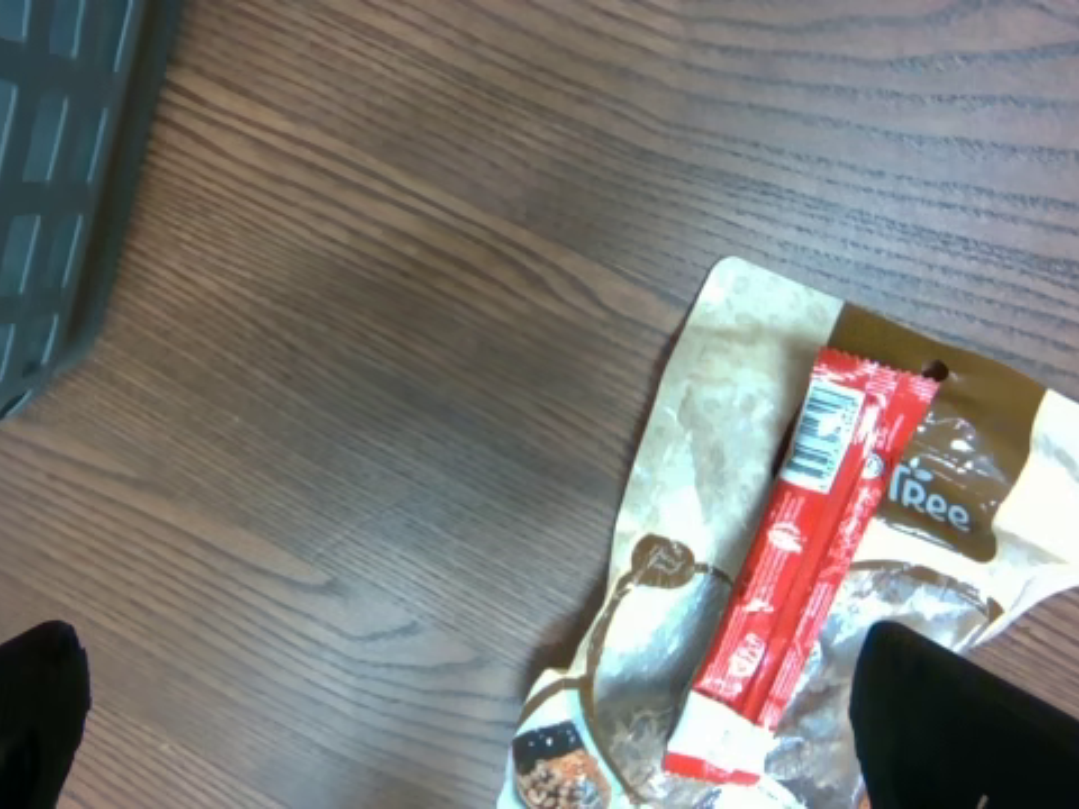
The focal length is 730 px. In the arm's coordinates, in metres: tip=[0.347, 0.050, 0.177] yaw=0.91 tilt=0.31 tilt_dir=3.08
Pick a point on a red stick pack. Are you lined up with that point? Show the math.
Red stick pack: at (866, 403)
Where the gripper would land: (544, 401)
Gap right in the picture ≈ 0.098 m
Gap up in the picture ≈ 0.011 m
Picture right, in the arm's axes = (cos(yaw), sin(yaw)) = (cos(0.91), sin(0.91)) = (0.614, 0.790)
Picture up, in the arm's axes = (-sin(yaw), cos(yaw)) = (-0.790, 0.614)
Move = gap right · picture right + gap up · picture up = 0.098 · (0.614, 0.790) + 0.011 · (-0.790, 0.614) = (0.051, 0.084) m
Goal = tip + move = (0.347, 0.050) + (0.051, 0.084) = (0.398, 0.134) m
Length of the move = √(0.051² + 0.084²) = 0.098 m
Lined up (within 0.02 m)? 0.098 ≥ 0.02, so no
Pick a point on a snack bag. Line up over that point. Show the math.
Snack bag: at (1001, 524)
Where the gripper would land: (544, 401)
Gap right in the picture ≈ 0.146 m
Gap up in the picture ≈ -0.028 m
Picture right, in the arm's axes = (cos(yaw), sin(yaw)) = (cos(0.91), sin(0.91)) = (0.614, 0.790)
Picture up, in the arm's axes = (-sin(yaw), cos(yaw)) = (-0.790, 0.614)
Move = gap right · picture right + gap up · picture up = 0.146 · (0.614, 0.790) + (-0.028) · (-0.790, 0.614) = (0.112, 0.098) m
Goal = tip + move = (0.347, 0.050) + (0.112, 0.098) = (0.459, 0.148) m
Length of the move = √(0.112² + 0.098²) = 0.149 m
Already lined up (within 0.02 m)? 0.149 ≥ 0.02, so no
